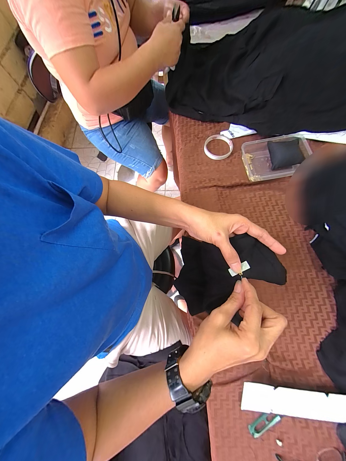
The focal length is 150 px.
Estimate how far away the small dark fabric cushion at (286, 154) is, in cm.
43.2
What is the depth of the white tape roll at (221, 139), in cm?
46.7
